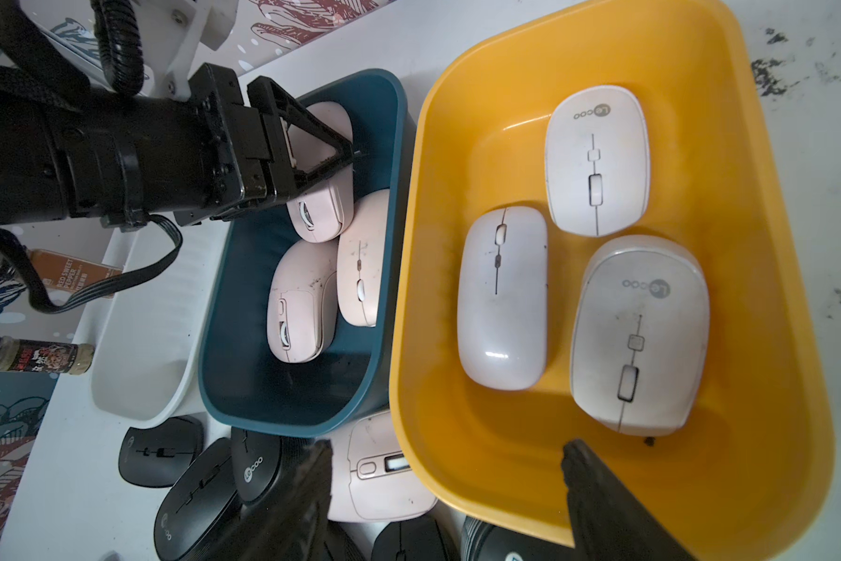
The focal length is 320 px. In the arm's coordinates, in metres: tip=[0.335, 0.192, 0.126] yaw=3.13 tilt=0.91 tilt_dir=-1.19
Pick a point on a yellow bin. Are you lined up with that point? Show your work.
Yellow bin: at (730, 481)
Spot straight below the gripper: (528, 430)
Error right in the image ≈ 0.084 m
Error up in the image ≈ -0.012 m
Image right, in the arm's axes = (cos(yaw), sin(yaw)) = (cos(3.13), sin(3.13)) = (-1.000, 0.012)
Image up, in the arm's axes = (-sin(yaw), cos(yaw)) = (-0.012, -1.000)
Move = error right × image right + error up × image up = 0.084 × (-1.000, 0.012) + (-0.012) × (-0.012, -1.000) = (-0.084, 0.013) m
Goal = tip + move = (0.335, 0.192) + (-0.084, 0.013) = (0.251, 0.205) m
Distance to move = √((-0.084)² + 0.013²) = 0.085 m
Lined up (within 0.02 m)? 0.085 ≥ 0.02, so no
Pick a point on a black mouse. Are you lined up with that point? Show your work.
Black mouse: at (158, 452)
Spot straight below the gripper: (528, 430)
Error right in the image ≈ -0.336 m
Error up in the image ≈ -0.031 m
Image right, in the arm's axes = (cos(yaw), sin(yaw)) = (cos(3.13), sin(3.13)) = (-1.000, 0.012)
Image up, in the arm's axes = (-sin(yaw), cos(yaw)) = (-0.012, -1.000)
Move = error right × image right + error up × image up = -0.336 × (-1.000, 0.012) + (-0.031) × (-0.012, -1.000) = (0.336, 0.027) m
Goal = tip + move = (0.335, 0.192) + (0.336, 0.027) = (0.671, 0.219) m
Distance to move = √(0.336² + 0.027²) = 0.337 m
Lined up (within 0.02 m)? 0.337 ≥ 0.02, so no
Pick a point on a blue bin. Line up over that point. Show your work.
Blue bin: at (267, 395)
Spot straight below the gripper: (528, 430)
Error right in the image ≈ -0.205 m
Error up in the image ≈ 0.017 m
Image right, in the arm's axes = (cos(yaw), sin(yaw)) = (cos(3.13), sin(3.13)) = (-1.000, 0.012)
Image up, in the arm's axes = (-sin(yaw), cos(yaw)) = (-0.012, -1.000)
Move = error right × image right + error up × image up = -0.205 × (-1.000, 0.012) + 0.017 × (-0.012, -1.000) = (0.205, -0.019) m
Goal = tip + move = (0.335, 0.192) + (0.205, -0.019) = (0.540, 0.173) m
Distance to move = √(0.205² + (-0.019)²) = 0.206 m
Lined up before moving (within 0.02 m)? 0.206 ≥ 0.02, so no
